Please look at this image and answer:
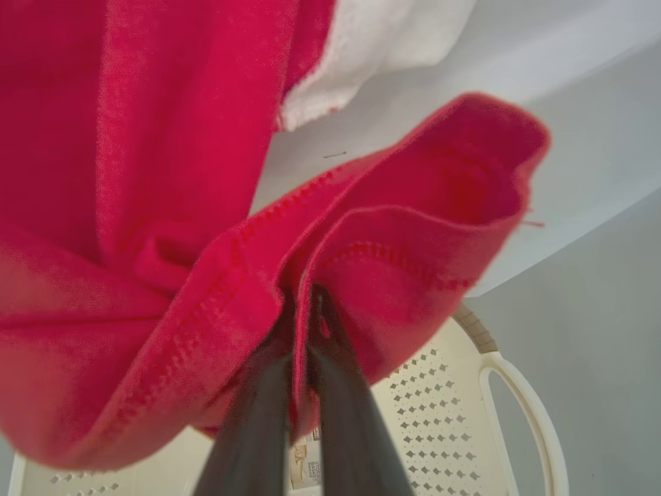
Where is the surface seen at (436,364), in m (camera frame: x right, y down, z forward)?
(0.076, 0.084, 0.239)

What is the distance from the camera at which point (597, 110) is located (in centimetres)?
16.8

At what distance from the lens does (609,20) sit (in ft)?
0.433

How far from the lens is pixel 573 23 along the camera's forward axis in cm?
13.1

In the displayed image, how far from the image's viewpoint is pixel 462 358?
0.722 ft

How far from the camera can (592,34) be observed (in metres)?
0.135

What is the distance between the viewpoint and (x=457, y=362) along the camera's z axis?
22.3cm

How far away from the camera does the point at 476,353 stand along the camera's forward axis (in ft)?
0.693

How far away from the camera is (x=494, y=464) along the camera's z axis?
190 millimetres

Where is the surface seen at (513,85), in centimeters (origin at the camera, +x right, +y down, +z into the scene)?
(7.7, -6.9, 14.8)

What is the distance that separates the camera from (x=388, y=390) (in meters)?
0.285

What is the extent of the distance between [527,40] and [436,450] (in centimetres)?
24.1

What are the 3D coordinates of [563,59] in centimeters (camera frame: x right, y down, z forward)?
(9.5, -7.7, 14.2)
